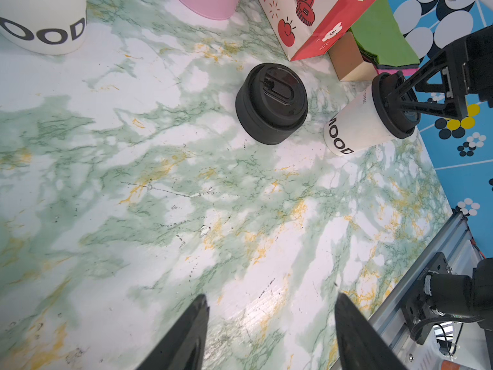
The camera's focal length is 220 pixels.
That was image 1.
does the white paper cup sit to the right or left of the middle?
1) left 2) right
1) left

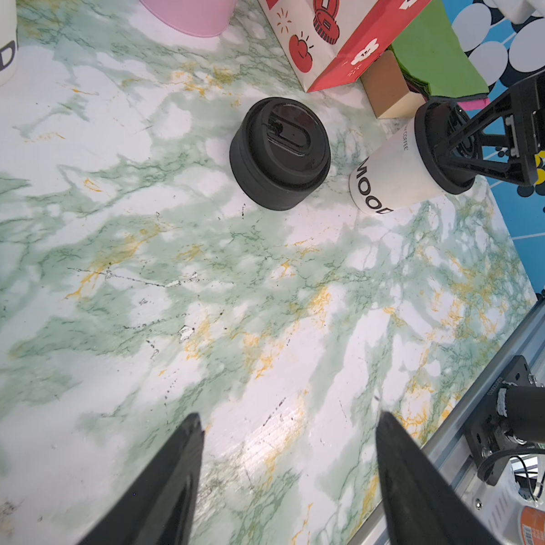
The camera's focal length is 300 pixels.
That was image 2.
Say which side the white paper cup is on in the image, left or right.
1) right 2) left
1) right

